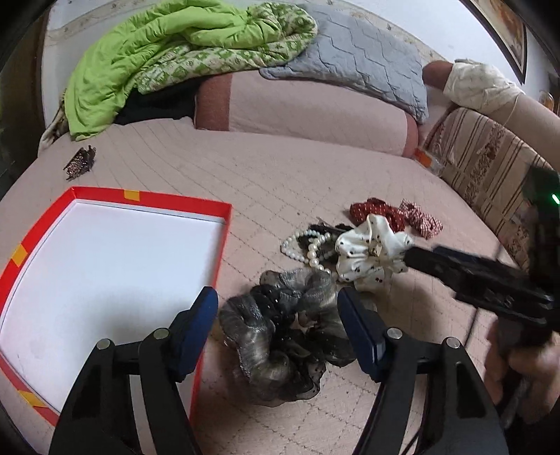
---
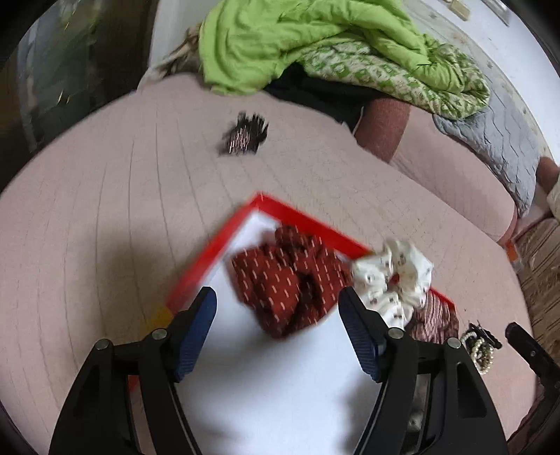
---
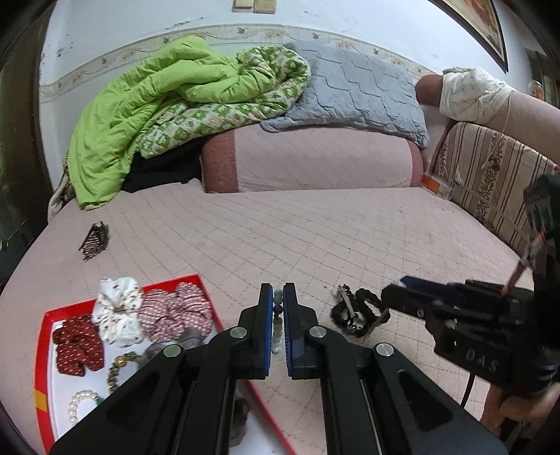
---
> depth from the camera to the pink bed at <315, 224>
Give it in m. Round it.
Looks like 0.44 meters.
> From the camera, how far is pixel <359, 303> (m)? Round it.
Roughly 0.25 meters.
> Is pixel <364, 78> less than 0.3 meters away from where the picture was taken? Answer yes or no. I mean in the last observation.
no
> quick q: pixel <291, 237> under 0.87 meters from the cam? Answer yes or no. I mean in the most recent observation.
yes
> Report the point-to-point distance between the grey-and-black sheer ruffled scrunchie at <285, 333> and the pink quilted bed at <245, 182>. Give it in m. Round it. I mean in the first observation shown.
The distance is about 0.26 meters.
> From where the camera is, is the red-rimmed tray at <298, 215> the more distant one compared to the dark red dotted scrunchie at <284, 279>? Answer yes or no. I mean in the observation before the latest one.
yes
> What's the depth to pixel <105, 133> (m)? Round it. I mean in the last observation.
Roughly 0.41 meters.
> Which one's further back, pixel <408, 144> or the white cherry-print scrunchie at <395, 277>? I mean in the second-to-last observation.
Looks like pixel <408, 144>.
